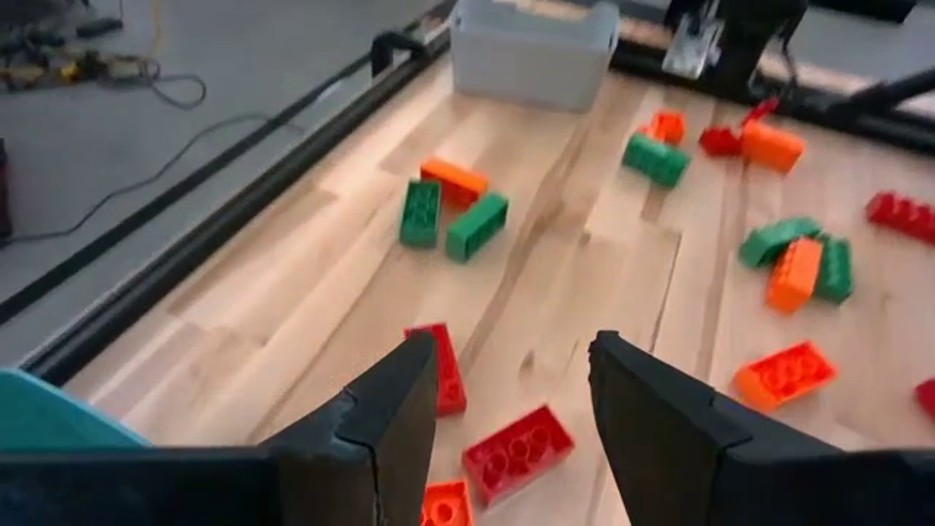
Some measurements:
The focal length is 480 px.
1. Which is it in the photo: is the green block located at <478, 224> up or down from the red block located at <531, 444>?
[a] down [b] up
[b]
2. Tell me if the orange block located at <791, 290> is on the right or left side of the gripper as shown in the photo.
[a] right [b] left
[a]
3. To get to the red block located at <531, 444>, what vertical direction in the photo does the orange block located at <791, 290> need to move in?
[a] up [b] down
[b]
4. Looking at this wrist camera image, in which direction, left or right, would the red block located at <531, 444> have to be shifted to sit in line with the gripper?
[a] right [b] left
[b]
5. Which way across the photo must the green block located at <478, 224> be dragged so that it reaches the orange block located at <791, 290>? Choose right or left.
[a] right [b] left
[a]
